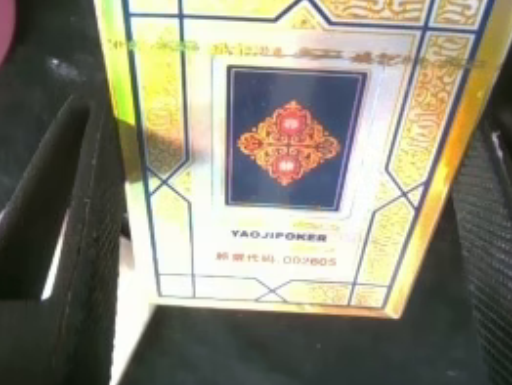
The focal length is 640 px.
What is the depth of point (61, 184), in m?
0.109
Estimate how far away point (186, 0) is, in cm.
10.2
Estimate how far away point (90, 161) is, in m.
0.108
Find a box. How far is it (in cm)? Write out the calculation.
Location: (301, 67)
Edge pixels: (108, 82), (484, 102)
Size in pixels = √((484 − 108)² + (102 − 82)²) = 377 px
Physical size ≈ 6.7 cm
Depth = focal length × physical size ÷ size in pixels = 640 × 6.7 ÷ 377 = 11.4 cm
